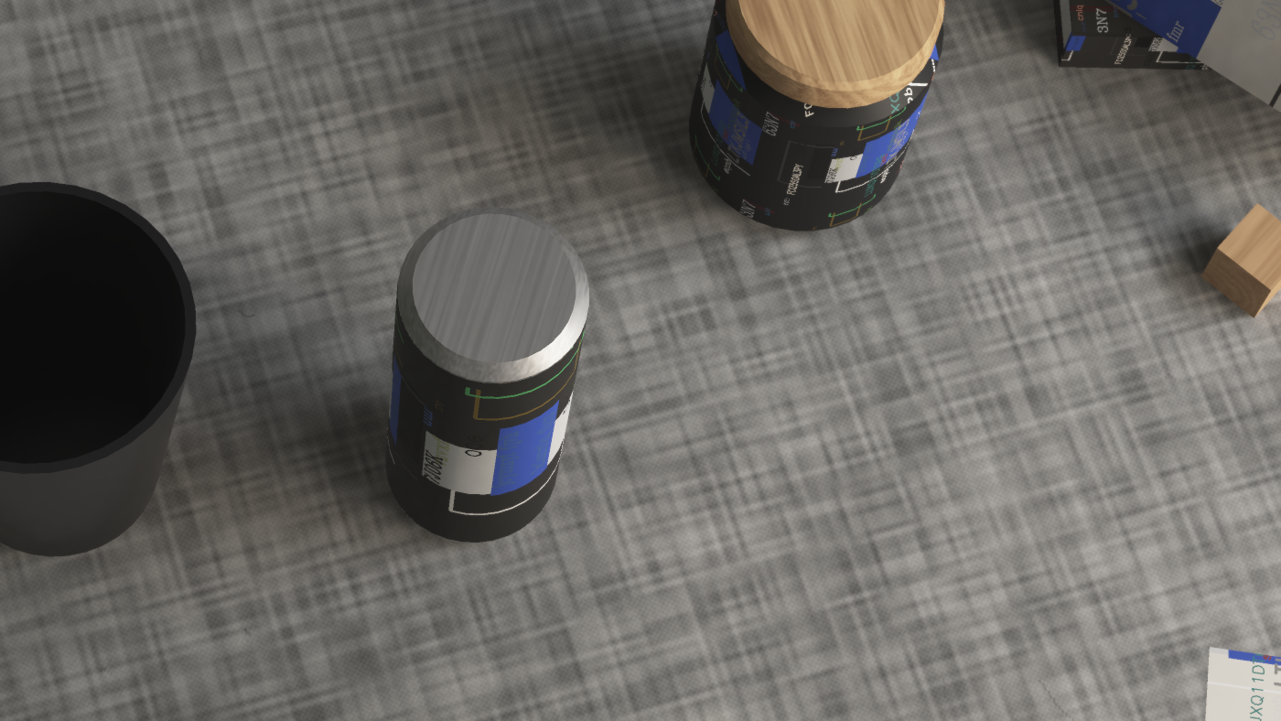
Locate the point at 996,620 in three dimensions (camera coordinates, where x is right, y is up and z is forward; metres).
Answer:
(0.110, -0.080, 1.082)

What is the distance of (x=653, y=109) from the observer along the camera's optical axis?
1.141 metres

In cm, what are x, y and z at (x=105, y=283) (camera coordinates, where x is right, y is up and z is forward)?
(-15.7, 2.3, 103.2)

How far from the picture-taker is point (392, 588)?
1068mm

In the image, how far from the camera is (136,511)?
1057 mm

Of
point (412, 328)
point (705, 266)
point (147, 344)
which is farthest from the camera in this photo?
point (705, 266)

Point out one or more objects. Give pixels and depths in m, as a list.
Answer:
- can [483,371]: 0.955 m

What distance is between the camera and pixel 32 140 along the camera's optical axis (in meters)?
1.116

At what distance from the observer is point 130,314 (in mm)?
1038

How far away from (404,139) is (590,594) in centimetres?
16.4

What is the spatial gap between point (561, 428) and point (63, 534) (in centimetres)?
15.1

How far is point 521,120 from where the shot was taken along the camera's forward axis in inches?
44.69

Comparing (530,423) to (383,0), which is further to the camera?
(383,0)

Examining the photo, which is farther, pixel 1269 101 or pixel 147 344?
pixel 1269 101

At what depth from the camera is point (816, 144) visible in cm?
106.6

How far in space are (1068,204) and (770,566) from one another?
0.533 ft

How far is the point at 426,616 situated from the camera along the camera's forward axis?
3.495 ft

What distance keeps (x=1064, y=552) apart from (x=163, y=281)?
0.966 feet
